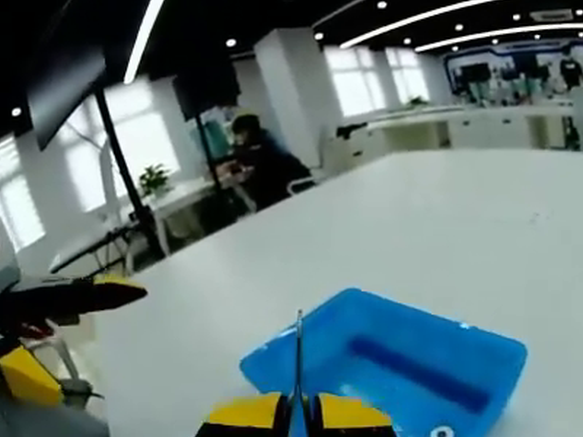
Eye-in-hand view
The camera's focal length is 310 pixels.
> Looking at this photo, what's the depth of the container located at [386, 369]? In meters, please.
About 0.220 m
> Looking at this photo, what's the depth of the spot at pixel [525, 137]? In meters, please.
About 1.851 m
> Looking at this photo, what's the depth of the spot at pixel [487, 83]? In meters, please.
About 4.165 m
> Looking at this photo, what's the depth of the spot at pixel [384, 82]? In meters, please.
About 5.306 m
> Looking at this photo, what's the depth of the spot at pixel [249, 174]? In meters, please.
About 2.244 m
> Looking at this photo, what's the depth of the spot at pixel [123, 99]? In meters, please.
About 3.519 m
